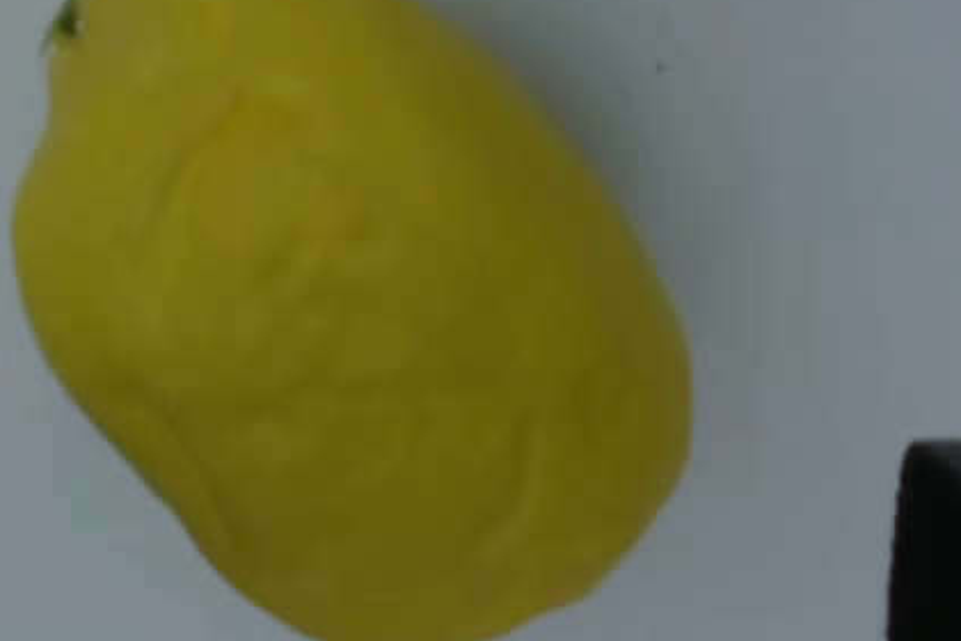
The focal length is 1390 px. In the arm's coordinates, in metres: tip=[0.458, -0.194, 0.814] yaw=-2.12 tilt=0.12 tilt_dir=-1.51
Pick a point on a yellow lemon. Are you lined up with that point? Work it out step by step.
Yellow lemon: at (344, 307)
Where the gripper would land: (360, 380)
Offset right in the picture ≈ -0.001 m
Offset up in the picture ≈ 0.007 m
Picture right, in the arm's axes = (cos(yaw), sin(yaw)) = (cos(-2.12), sin(-2.12)) = (-0.522, -0.853)
Picture up, in the arm's axes = (-sin(yaw), cos(yaw)) = (0.853, -0.522)
Move = offset right * picture right + offset up * picture up = -0.001 * (-0.522, -0.853) + 0.007 * (0.853, -0.522) = (0.006, -0.003) m
Target = tip + move = (0.458, -0.194) + (0.006, -0.003) = (0.464, -0.197) m
Distance to move = sqrt(0.006^2 + (-0.003)^2) = 0.007 m
Lined up (within 0.02 m)? 0.007 < 0.02, so yes
